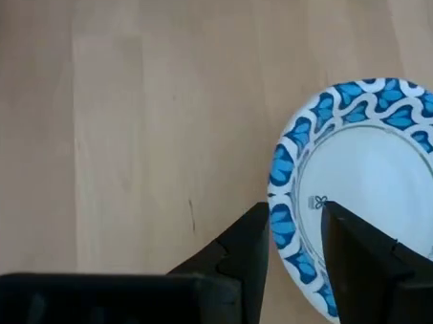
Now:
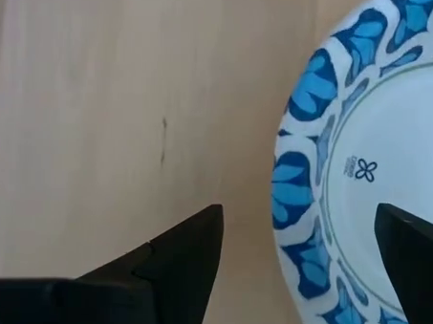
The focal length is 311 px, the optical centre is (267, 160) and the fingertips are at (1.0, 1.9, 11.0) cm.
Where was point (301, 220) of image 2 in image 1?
[292, 241]
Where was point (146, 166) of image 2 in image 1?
[185, 234]
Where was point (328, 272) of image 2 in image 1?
[314, 267]
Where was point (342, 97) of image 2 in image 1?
[297, 166]
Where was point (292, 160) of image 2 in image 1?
[279, 208]
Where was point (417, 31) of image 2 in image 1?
[328, 118]
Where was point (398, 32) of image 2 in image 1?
[318, 123]
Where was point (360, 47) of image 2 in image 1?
[300, 138]
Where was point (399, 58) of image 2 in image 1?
[322, 133]
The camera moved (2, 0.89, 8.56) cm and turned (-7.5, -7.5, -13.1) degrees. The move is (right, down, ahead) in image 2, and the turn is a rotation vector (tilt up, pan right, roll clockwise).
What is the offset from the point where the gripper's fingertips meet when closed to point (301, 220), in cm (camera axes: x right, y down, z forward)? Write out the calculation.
Match in image 1: (292, 241)
Lens distortion: small
Corrected for the turn = (292, 241) rotated by (7.5, 7.5, 13.1) degrees = (318, 208)
Parallax in x = 318 - 301 = 17 px
Pixels from centre = 318 - 267 = 51 px
Depth = (focal length · move right - pixels from centre · move ahead) / parallax = (311 · 2 - 51 · 8.56) / 17 = (622 - 436.56) / 17 = 185.44 / 17 = 10.9 cm
Right of the camera = (x - centre x) · depth / focal length = (301 - 267) · 10.9 / 311 = 1.2 cm
Down from the camera = (y - centre y) · depth / focal length = (220 - 160) · 10.9 / 311 = 2.1 cm
Offset = (right, down, depth) - fingertips = (1.2, 2.1, 10.9) - (1.0, 1.9, 11.0) = (0.2, 0.2, -0.1) cm
Between the fingers? yes
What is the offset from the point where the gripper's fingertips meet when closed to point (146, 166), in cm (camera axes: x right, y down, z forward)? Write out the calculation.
Match in image 1: (185, 234)
Lens distortion: small
Corrected for the turn = (185, 234) rotated by (7.5, 7.5, 13.1) degrees = (219, 176)
Parallax in x = 219 - 146 = 73 px
Pixels from centre = 219 - 267 = -48 px
Depth = (focal length · move right - pixels from centre · move ahead) / parallax = (311 · 2 - (-48) · 8.56) / 73 = (622 - (-410.88)) / 73 = 1032.88 / 73 = 14.1 cm
Right of the camera = (x - centre x) · depth / focal length = (146 - 267) · 14.1 / 311 = -5.5 cm
Down from the camera = (y - centre y) · depth / focal length = (166 - 160) · 14.1 / 311 = 0.3 cm
Offset = (right, down, depth) - fingertips = (-5.5, 0.3, 14.1) - (1.0, 1.9, 11.0) = (-6.5, -1.6, 3.1) cm
Between the fingers? no
